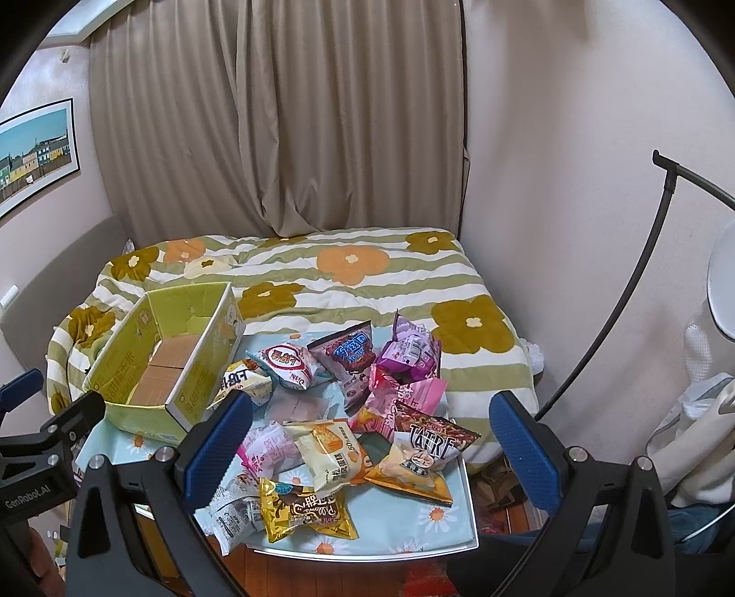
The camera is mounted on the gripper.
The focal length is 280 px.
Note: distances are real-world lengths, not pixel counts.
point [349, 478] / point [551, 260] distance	84 centimetres
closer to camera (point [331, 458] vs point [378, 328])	point [331, 458]
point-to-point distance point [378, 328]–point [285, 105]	120 centimetres
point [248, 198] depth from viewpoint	141 centimetres
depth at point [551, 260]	76 centimetres
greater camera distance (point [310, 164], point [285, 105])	point [310, 164]
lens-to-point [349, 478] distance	30 centimetres
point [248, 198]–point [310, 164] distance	42 centimetres
